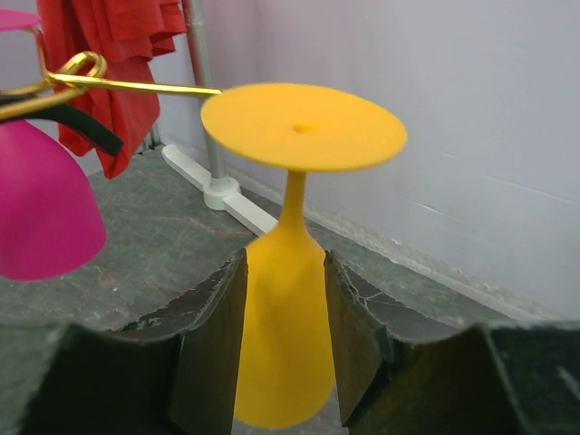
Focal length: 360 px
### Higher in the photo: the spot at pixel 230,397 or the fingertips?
the fingertips

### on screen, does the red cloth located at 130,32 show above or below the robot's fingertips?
above

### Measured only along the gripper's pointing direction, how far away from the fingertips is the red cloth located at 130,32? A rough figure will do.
about 7 inches

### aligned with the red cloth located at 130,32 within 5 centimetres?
no

